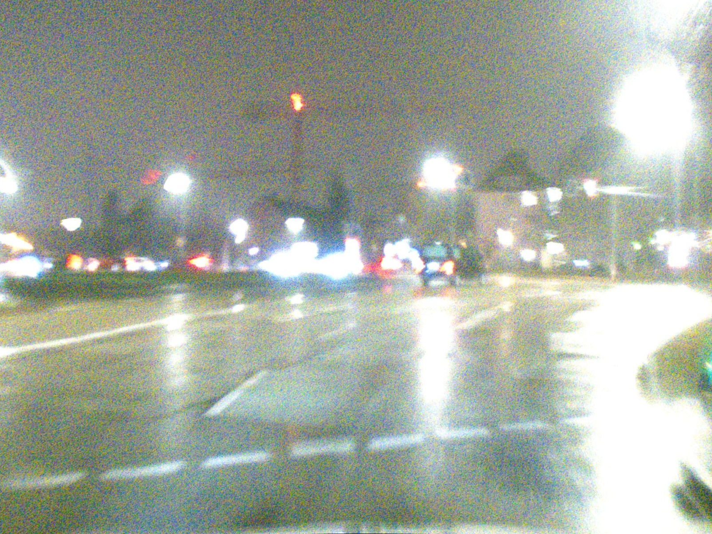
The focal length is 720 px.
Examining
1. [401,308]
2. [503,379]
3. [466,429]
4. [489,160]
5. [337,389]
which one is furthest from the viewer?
[489,160]

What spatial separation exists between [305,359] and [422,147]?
36704 millimetres

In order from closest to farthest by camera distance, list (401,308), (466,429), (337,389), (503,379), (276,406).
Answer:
(466,429) < (276,406) < (337,389) < (503,379) < (401,308)

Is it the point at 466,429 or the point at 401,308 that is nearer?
the point at 466,429

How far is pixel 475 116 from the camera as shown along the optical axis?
1770 inches

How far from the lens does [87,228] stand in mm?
27781

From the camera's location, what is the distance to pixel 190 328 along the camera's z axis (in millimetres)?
14258

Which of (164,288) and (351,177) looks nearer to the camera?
(164,288)

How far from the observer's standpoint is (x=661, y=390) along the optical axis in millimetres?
8077

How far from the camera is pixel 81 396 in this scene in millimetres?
7543

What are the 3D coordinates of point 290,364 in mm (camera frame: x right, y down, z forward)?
(-898, 1284, 9927)

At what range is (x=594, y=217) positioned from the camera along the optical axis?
4574cm

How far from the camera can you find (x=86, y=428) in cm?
634

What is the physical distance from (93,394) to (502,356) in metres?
5.89

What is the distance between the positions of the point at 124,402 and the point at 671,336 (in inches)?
378

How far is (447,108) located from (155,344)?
118 feet

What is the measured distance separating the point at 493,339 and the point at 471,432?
679 centimetres

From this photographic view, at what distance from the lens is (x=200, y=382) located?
849 cm

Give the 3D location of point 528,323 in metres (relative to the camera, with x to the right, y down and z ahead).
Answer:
(3.90, 1.21, 16.18)

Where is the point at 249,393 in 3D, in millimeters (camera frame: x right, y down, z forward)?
(-1153, 1307, 7805)

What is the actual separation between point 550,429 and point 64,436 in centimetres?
422

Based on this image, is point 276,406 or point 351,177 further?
point 351,177

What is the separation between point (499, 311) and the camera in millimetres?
18667
